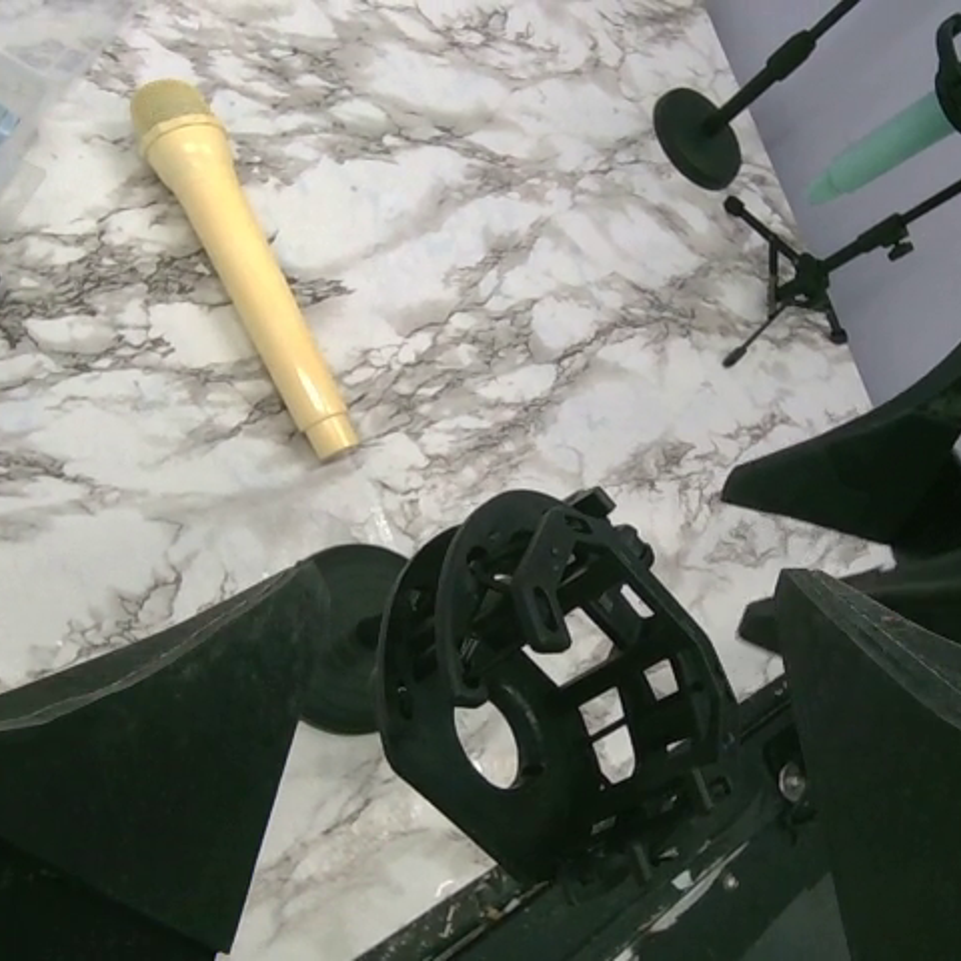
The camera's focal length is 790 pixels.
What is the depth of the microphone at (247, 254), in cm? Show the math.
True size ≈ 23.0 cm
Opposite edges: (150, 85), (355, 443)
Apparent size = √((355 - 150)² + (443 - 85)²) = 413 px
Depth = focal length · true size / apparent size = 790 · 23.0 / 413 = 44.0 cm
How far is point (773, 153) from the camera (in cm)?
91.8
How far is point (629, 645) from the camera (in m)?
0.225
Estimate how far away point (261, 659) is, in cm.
12.0
